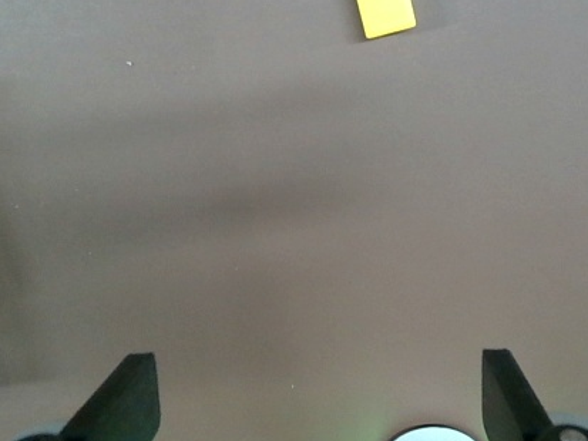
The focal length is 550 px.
[INFO] approach-axis distance from the gripper tips to the block at x=386, y=6: 386 millimetres
[INFO] lateral correction for the block at x=386, y=6: right
